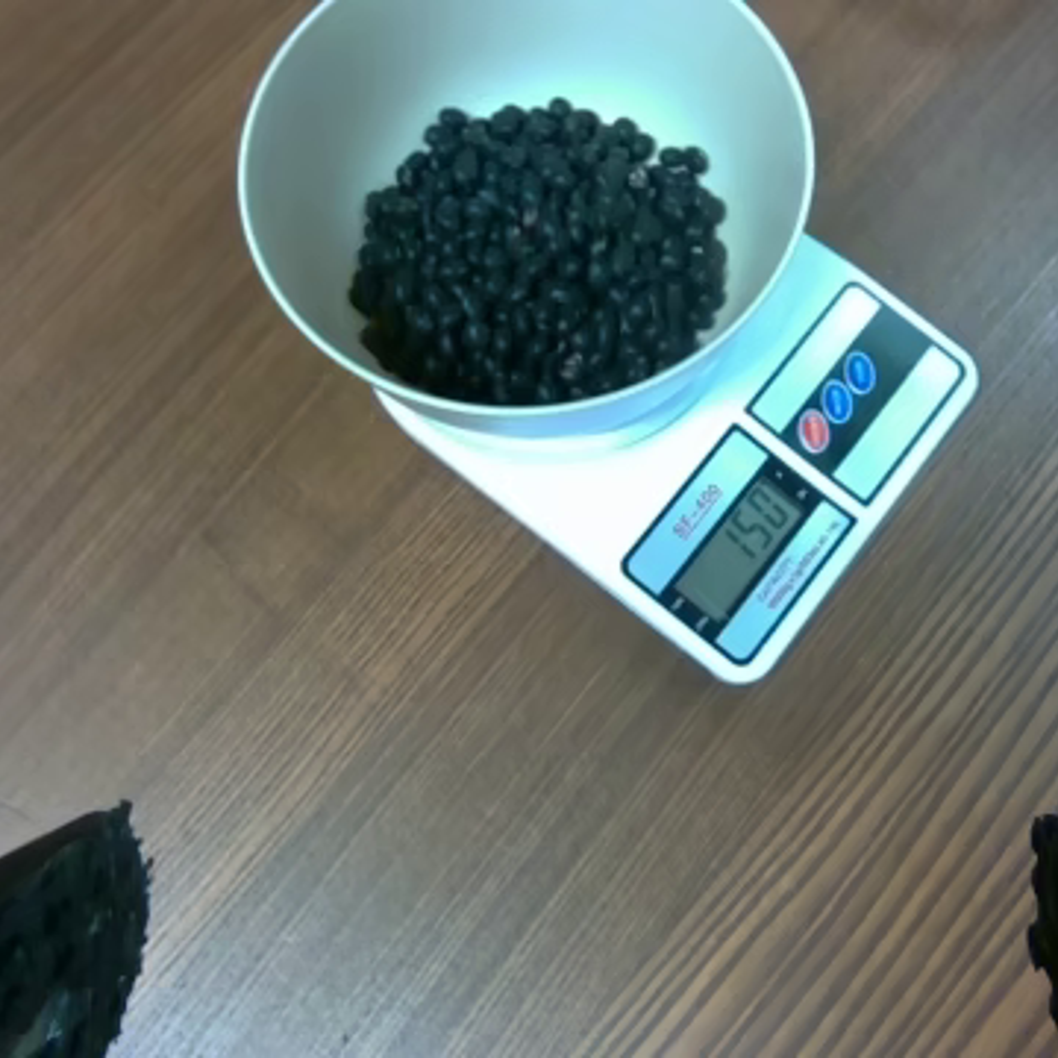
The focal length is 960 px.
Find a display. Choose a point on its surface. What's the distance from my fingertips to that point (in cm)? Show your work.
Where the fingertips would meet: at (600, 869), depth ≈ 9.5 cm
Display: at (765, 515), depth ≈ 33.4 cm
Ahead = object depth - fingertip depth = 33.4 - 9.5 = 23.9 cm
Right of the fingertips ≈ 5.5 cm
Down from the fingertips ≈ -3.9 cm
Distance = sqrt(ahead^2 + right^2 + down^2) = sqrt(23.9^2 + 5.5^2 + (-3.9)^2) = 24.8 cm
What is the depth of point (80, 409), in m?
0.369
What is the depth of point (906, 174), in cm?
39.2
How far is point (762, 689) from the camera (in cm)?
33.8
